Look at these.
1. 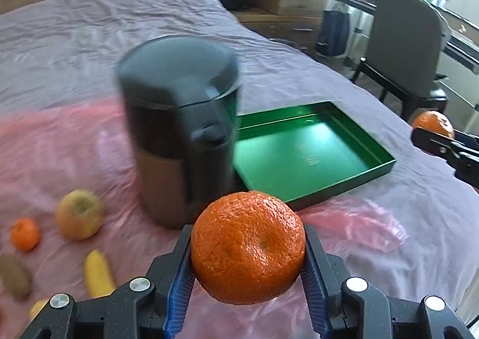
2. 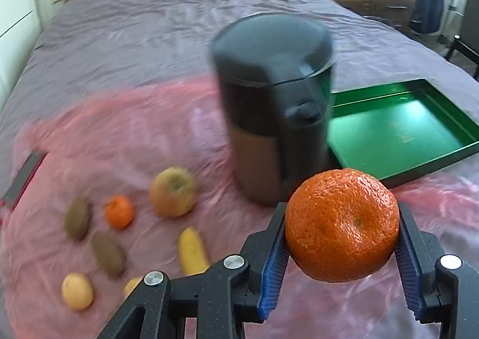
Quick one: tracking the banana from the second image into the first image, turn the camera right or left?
left

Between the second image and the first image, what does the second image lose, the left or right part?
right

